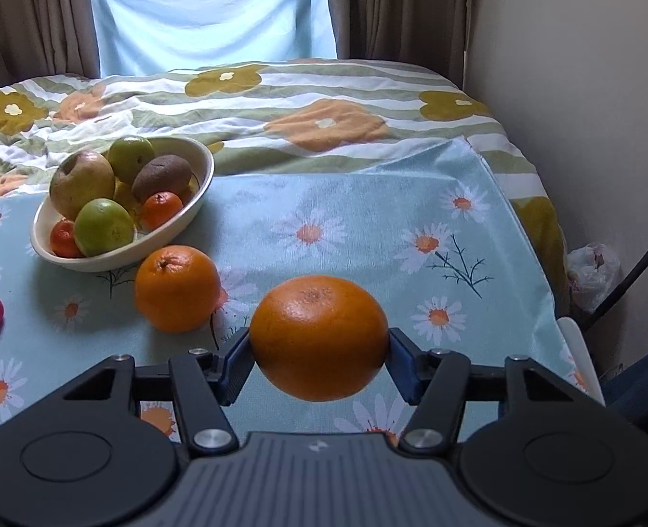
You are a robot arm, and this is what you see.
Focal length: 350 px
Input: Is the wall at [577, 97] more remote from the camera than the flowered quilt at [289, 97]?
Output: No.
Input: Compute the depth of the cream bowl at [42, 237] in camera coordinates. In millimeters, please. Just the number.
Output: 264
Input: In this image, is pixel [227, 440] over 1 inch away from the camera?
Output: Yes.
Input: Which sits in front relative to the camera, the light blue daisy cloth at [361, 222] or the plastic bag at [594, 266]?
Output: light blue daisy cloth
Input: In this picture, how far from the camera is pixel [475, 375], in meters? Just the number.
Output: 0.09
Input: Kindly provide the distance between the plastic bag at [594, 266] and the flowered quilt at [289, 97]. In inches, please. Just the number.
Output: 35
